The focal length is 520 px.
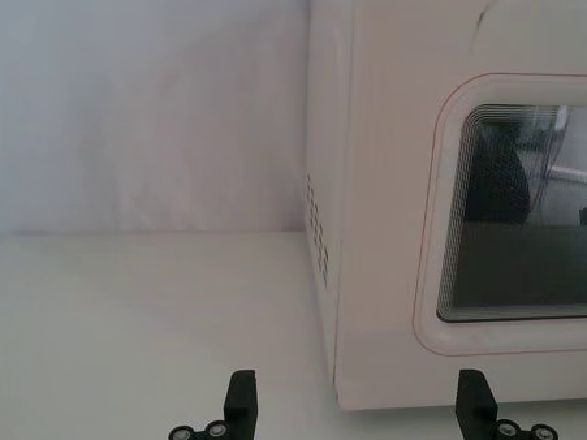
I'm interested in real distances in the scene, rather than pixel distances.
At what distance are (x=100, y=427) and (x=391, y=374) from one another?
183mm

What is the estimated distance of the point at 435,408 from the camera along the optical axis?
34.2 cm

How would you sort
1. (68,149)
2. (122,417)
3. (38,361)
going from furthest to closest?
(68,149), (38,361), (122,417)

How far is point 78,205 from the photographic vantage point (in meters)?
0.556

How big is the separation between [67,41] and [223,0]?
0.152 m

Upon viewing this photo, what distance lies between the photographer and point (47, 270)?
49.0 cm

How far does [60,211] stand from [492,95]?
0.470 metres

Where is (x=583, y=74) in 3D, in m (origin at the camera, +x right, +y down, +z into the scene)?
(0.136, -0.068, 0.230)

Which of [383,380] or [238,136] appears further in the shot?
[238,136]

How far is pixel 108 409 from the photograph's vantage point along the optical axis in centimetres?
34.2

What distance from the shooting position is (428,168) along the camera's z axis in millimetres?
248

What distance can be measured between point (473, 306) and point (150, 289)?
29.1 cm

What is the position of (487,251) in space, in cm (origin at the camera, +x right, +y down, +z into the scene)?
(10.6, 1.7, 27.6)

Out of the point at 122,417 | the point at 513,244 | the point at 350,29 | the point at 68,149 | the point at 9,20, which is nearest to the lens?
the point at 350,29

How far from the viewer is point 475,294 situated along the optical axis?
0.285 meters

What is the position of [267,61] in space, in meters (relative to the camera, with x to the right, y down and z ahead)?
(-0.025, -0.155, 0.507)

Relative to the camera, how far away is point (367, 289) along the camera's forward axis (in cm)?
27.6

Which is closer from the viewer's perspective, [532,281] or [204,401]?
[532,281]

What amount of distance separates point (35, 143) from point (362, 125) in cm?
41.2

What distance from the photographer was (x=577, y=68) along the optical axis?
229 millimetres

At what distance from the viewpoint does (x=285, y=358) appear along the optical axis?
0.390 metres

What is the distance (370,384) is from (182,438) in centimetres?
16.1

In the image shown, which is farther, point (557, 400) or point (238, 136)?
point (238, 136)
